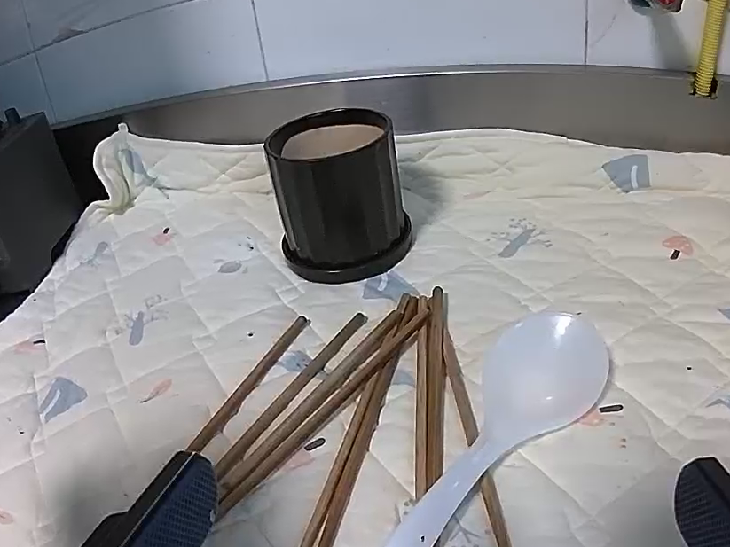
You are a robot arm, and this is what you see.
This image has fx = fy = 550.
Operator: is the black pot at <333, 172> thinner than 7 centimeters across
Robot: Nope.
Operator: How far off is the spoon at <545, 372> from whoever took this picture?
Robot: About 34.5 centimeters.
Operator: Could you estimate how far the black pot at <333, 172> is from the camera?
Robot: About 37.8 centimeters.
